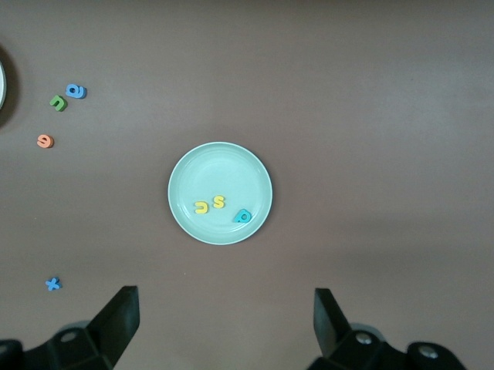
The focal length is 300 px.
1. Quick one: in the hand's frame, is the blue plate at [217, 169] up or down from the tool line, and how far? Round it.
Up: 4 centimetres
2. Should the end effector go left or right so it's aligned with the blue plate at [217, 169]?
Left
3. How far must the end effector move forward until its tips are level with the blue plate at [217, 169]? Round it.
43 centimetres
